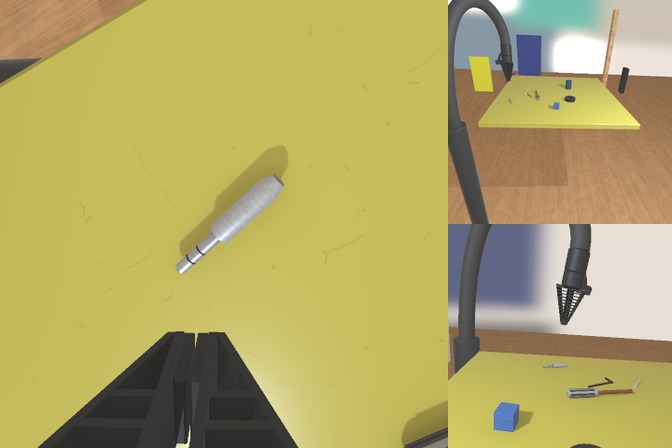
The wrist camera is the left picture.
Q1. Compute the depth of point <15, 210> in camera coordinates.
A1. approx. 24.4 cm

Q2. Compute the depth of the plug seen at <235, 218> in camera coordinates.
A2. approx. 21.4 cm

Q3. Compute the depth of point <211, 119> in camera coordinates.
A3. approx. 21.0 cm

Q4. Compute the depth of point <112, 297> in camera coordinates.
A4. approx. 25.5 cm

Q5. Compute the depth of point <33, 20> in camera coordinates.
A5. approx. 113.4 cm

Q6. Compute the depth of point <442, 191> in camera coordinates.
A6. approx. 20.6 cm

